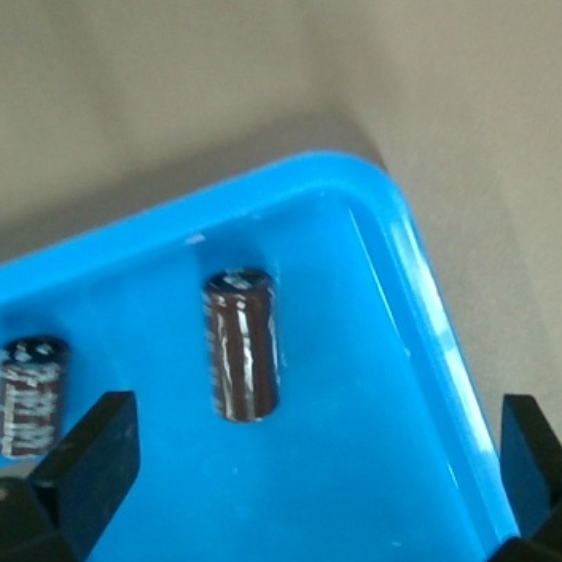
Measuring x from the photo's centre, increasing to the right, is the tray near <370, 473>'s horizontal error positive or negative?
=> positive
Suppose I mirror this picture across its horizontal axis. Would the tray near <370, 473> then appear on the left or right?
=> right
